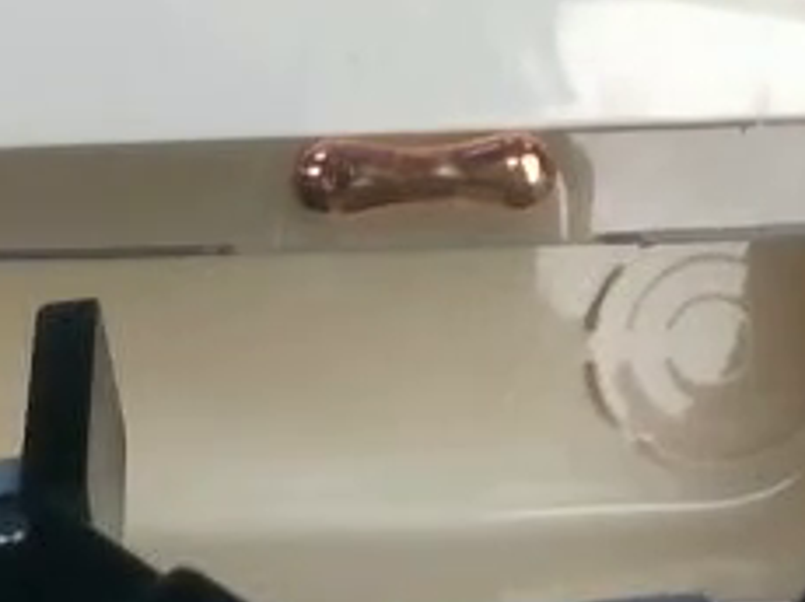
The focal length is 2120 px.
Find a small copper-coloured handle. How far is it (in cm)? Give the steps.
Pixel: (348, 176)
Edges: (295, 176), (554, 170)
Size in the image = √((554 − 295)² + (176 − 170)²) = 259 px
Actual size ≈ 4.3 cm
Depth = focal length × actual size / size in the image = 2120 × 4.3 / 259 = 35.2 cm
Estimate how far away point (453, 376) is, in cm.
62.6
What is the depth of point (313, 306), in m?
0.627
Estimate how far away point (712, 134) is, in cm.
36.5
